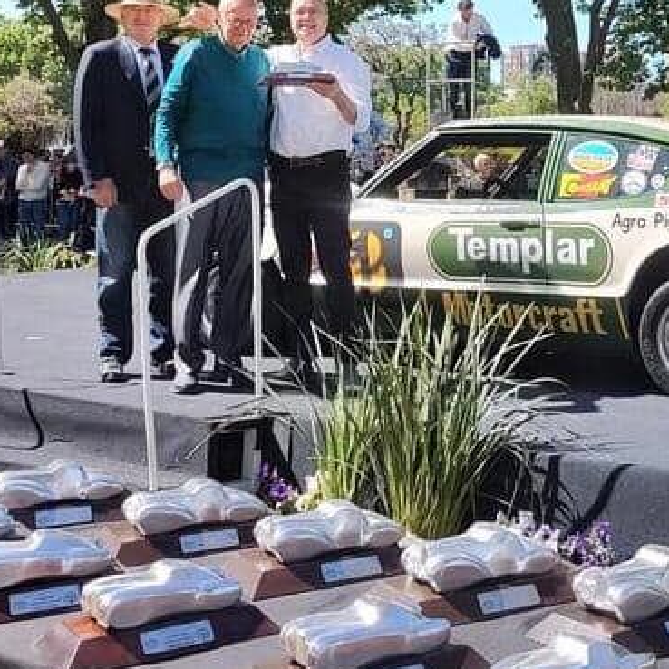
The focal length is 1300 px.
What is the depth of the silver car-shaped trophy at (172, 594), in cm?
295.9
